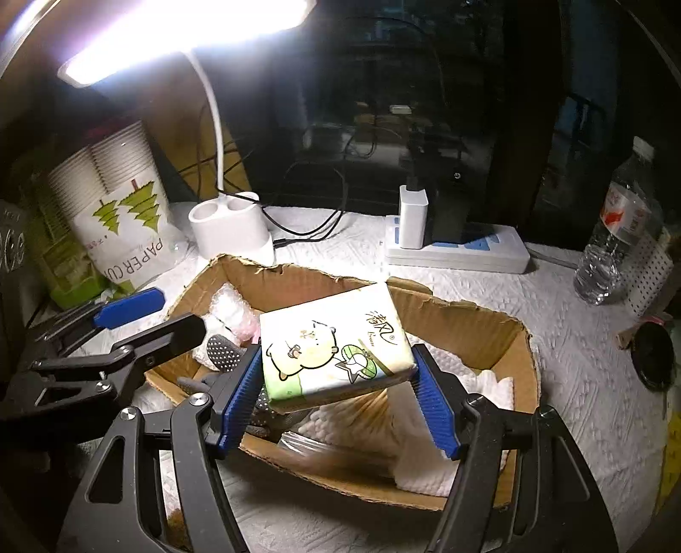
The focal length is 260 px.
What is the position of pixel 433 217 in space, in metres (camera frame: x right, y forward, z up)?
(0.103, 0.263, 0.065)

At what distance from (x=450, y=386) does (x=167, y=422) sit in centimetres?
9.9

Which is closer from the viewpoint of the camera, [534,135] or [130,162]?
[130,162]

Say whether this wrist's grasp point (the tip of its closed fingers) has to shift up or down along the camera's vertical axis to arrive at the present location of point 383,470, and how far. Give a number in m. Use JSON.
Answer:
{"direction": "down", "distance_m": 0.088}

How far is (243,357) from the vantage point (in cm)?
10.2

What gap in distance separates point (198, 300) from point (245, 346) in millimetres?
57

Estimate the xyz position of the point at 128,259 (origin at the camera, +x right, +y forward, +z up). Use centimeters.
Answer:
(-26.3, 25.3, 2.3)

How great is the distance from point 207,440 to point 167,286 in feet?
0.975

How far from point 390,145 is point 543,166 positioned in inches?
9.51

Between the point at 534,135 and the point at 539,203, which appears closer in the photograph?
the point at 534,135

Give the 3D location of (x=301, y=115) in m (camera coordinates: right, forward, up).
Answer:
(-0.050, 0.315, 0.228)

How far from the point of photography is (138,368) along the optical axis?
86mm

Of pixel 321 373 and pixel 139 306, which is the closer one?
pixel 321 373

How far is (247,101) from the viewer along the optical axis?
30.0 centimetres

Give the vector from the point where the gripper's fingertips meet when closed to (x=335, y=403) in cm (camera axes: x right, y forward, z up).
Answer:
(-0.3, 3.1, -4.7)

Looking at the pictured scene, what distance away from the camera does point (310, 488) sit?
141 mm

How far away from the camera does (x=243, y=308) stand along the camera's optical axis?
0.211m

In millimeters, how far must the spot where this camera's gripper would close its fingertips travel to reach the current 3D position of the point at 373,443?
73

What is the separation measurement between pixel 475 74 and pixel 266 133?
12.29 inches

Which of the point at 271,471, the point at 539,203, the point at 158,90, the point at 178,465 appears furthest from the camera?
the point at 539,203

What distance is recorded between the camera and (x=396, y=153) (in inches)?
13.12

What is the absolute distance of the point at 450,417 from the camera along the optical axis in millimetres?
68

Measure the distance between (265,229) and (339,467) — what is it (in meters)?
0.275

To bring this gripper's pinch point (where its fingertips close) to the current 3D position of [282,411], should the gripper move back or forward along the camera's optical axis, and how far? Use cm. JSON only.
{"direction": "back", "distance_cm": 2.9}

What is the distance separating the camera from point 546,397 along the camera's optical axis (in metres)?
0.163

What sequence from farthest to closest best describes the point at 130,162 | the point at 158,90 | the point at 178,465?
the point at 158,90 → the point at 130,162 → the point at 178,465

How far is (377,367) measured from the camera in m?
0.100
